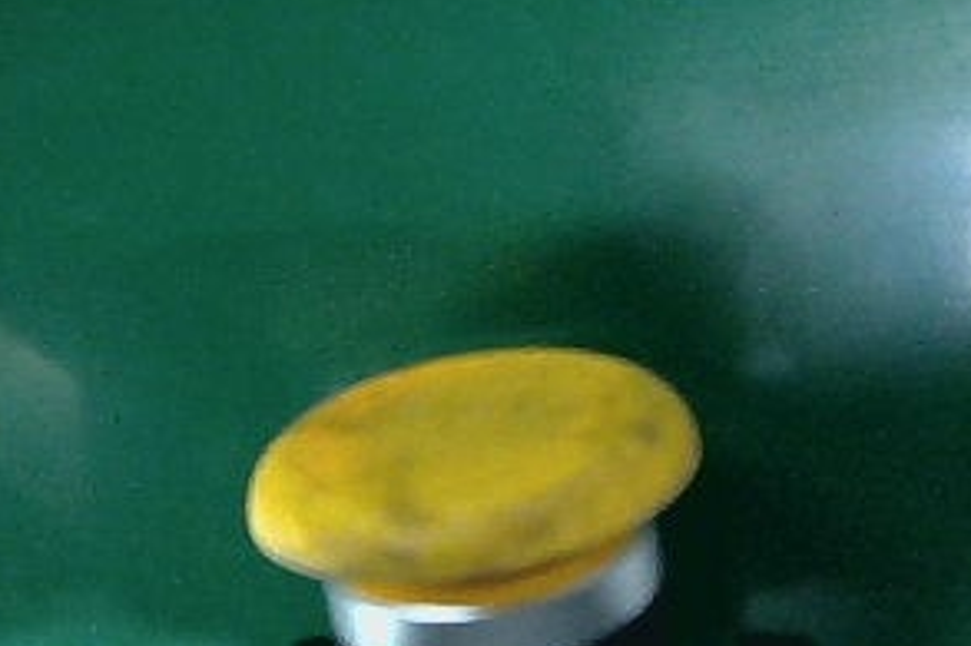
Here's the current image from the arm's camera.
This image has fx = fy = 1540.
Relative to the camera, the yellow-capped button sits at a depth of 5 inches.
